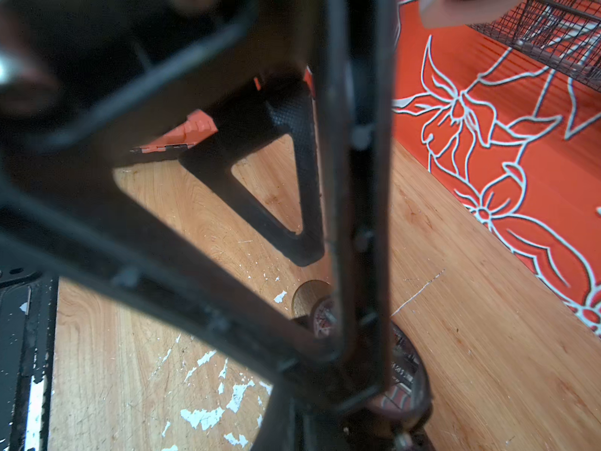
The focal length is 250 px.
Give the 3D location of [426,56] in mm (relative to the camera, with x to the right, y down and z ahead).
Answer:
(316, -395, 624)

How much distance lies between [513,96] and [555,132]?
0.101 meters

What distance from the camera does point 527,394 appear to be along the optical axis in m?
0.334

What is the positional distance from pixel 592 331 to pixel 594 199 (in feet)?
0.705

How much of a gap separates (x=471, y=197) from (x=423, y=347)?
0.407m

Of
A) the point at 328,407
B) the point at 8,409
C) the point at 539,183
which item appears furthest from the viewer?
the point at 539,183

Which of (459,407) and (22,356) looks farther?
(459,407)

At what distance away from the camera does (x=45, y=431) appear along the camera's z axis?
0.212 m

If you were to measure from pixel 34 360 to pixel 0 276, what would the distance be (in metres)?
0.101

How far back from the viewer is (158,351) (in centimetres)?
26.4

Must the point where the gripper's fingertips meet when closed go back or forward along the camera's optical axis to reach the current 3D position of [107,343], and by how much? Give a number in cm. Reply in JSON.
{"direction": "forward", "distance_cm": 16.1}

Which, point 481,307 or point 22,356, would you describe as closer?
point 22,356

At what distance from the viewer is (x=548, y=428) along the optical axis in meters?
0.315

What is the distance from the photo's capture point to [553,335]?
40.7cm

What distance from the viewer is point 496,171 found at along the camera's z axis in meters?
0.542

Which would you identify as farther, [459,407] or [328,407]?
[459,407]

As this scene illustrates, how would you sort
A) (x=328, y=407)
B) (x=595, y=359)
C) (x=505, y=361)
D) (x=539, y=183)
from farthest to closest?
(x=539, y=183)
(x=595, y=359)
(x=505, y=361)
(x=328, y=407)

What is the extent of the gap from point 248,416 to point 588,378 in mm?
486

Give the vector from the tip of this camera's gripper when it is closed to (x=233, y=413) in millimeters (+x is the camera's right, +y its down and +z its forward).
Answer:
(-65, 122, 152)

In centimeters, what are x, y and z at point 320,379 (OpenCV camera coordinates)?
(0.6, 3.9, 6.9)

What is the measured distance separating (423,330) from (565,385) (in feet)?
0.692

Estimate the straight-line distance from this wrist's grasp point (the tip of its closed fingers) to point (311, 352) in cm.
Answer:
3.2

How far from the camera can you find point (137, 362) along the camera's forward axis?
0.254 meters

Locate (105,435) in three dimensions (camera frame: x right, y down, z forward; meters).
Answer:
(-0.167, 0.167, 0.218)

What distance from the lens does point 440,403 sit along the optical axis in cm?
30.1

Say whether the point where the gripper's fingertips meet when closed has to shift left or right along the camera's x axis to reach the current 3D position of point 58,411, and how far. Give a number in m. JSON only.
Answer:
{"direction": "left", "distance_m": 0.209}

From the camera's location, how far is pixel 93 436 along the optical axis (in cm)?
21.6
